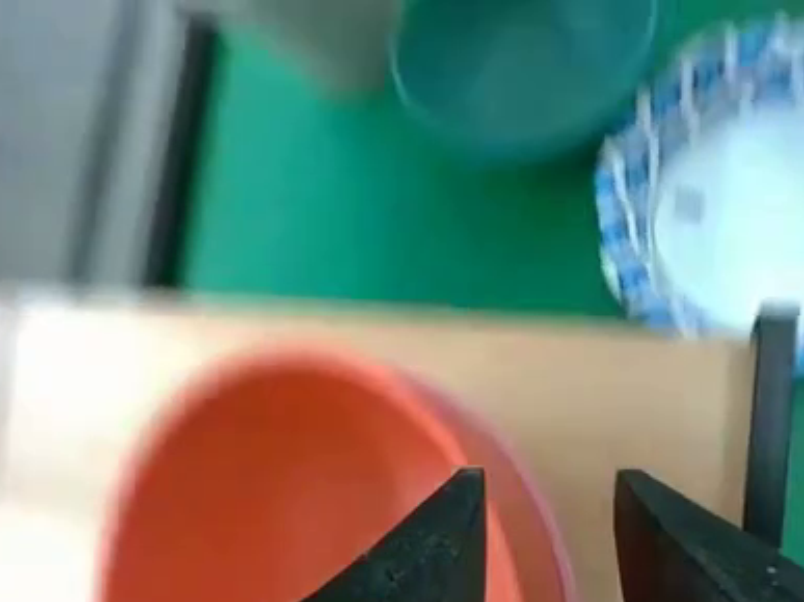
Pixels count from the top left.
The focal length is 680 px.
The in-plane displacement between the gripper axis and the red bowl seen at (287,551) amounts to 0.086 meters left and 0.091 meters down.
For the fingertips to be even with the red bowl seen at (287,551), the arm must advance 0.118 meters.
